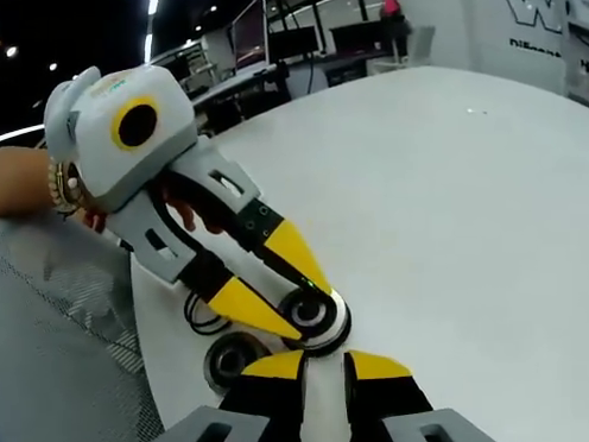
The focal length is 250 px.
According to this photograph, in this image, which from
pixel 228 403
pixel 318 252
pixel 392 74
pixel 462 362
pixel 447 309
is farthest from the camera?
pixel 392 74

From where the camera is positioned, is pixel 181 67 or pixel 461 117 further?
pixel 181 67

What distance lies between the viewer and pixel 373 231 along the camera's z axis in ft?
0.637

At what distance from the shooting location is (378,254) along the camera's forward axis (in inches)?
6.87

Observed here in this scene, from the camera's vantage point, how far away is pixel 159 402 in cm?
12.4

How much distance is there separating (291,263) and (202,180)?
7.1cm

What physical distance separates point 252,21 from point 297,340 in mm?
800

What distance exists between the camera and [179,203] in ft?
0.583

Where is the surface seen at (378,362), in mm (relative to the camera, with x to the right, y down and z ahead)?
(31, 56, 83)

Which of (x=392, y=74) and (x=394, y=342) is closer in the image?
(x=394, y=342)

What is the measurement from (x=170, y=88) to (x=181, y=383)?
0.179 m

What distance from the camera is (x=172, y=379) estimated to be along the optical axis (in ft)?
0.451

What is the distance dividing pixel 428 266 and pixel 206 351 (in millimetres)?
165

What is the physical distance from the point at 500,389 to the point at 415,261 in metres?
0.106

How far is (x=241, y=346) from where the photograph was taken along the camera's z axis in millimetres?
128

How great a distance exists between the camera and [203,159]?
0.475 feet

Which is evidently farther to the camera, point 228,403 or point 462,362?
point 462,362

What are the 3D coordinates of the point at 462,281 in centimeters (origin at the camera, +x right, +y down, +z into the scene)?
(10.9, 4.0, 13.5)

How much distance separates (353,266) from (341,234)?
0.035 meters

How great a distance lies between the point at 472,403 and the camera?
0.079 meters

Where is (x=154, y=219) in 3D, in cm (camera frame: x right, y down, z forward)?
(-7.8, -0.1, 12.5)

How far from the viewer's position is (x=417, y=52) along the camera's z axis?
1.442 m

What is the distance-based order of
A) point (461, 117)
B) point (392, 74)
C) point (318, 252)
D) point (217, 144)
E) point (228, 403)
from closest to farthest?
point (228, 403), point (318, 252), point (461, 117), point (217, 144), point (392, 74)
